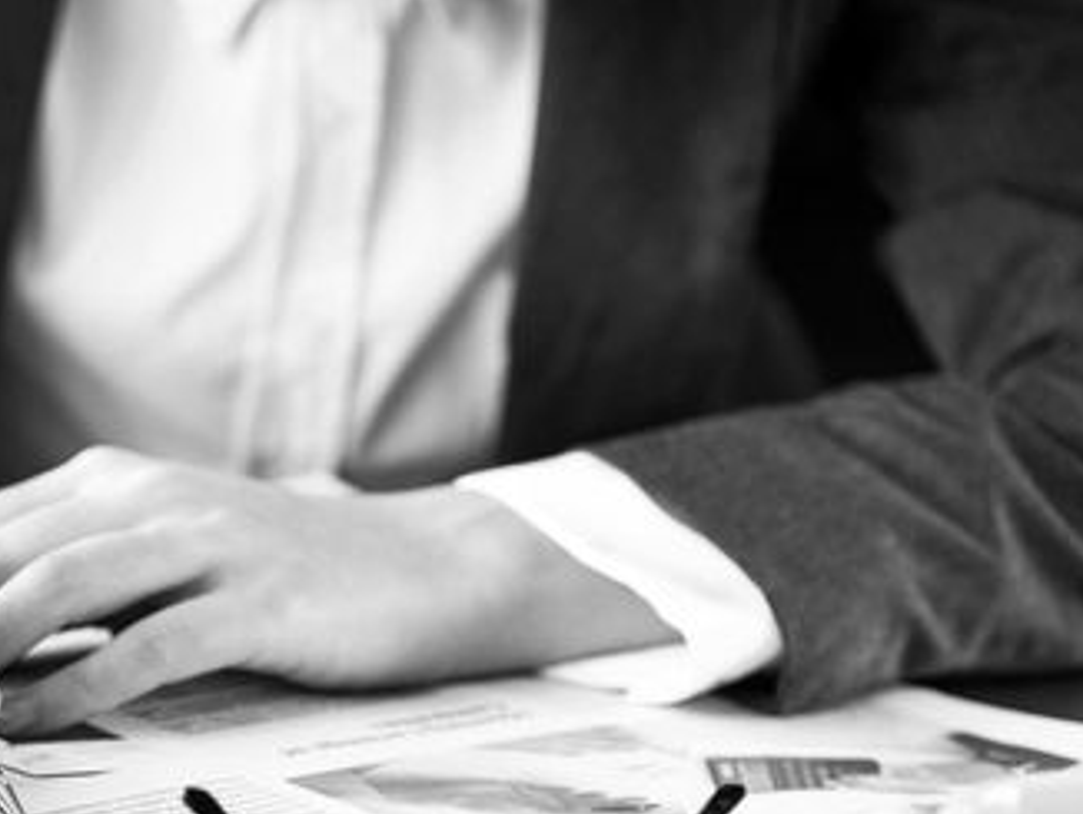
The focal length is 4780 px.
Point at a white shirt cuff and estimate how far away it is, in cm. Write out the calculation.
Pixel: (646, 573)
Opposite edges: (503, 466), (745, 676)
Span in the image = sqrt((745 - 503)^2 + (676 - 466)^2) = 320 px
Real span: about 8.1 cm
Distance from the camera = focal length * real span / span in the image = 4780 * 8.1 / 320 = 121.0 cm
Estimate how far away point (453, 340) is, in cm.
150.6
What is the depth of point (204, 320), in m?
1.464
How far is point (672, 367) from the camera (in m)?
1.517
